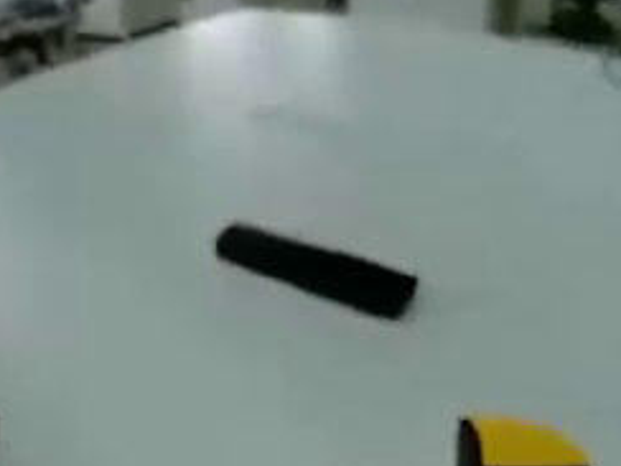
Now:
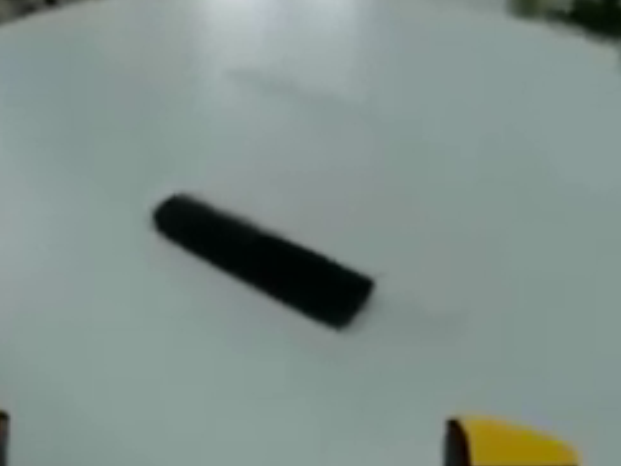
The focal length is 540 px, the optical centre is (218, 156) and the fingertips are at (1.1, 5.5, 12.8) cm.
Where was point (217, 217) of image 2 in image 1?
[272, 239]
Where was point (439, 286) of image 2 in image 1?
[472, 276]
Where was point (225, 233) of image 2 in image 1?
[280, 251]
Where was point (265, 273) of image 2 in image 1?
[323, 282]
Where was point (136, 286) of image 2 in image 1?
[201, 310]
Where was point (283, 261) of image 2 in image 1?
[336, 269]
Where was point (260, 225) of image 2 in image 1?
[309, 241]
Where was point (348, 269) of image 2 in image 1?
[392, 270]
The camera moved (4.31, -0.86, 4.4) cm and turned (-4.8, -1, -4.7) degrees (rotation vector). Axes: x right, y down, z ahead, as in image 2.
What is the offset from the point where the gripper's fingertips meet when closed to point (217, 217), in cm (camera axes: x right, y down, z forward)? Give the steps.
In image 1: (272, 239)
Lens distortion: small
With the camera's turn undone = (272, 239) rotated by (4.8, 1, 4.7) degrees = (276, 198)
Disparity in x = 276 - 217 = 59 px
Pixels from centre = 276 - 218 = 58 px
Depth = (focal length × move right - pixels from centre × move ahead) / disparity = (540 × 4.31 - 58 × 4.4) / 59 = (2327.4 - 255.2) / 59 = 2072.2 / 59 = 35.1 cm
Right of the camera = (x - centre x) × depth / focal length = (217 - 218) × 35.1 / 540 = -0.1 cm
Down from the camera = (y - centre y) × depth / focal length = (217 - 156) × 35.1 / 540 = 4.0 cm
From the fingertips = (right, down, depth) - fingertips = (-0.1, 4.0, 35.1) - (1.1, 5.5, 12.8) = (-1.2, -1.5, 22.3) cm
Between the fingers? no
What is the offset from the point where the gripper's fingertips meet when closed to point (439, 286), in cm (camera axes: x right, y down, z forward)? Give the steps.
In image 1: (472, 276)
Lens distortion: too large to triangulate
Depth ≈ 30.9 cm
Right of the camera ≈ 13.7 cm
Down from the camera ≈ 8.0 cm
From the fingertips = (right, down, depth) - fingertips = (13.7, 8.0, 30.9) - (1.1, 5.5, 12.8) = (12.6, 2.5, 18.1) cm
Between the fingers? no
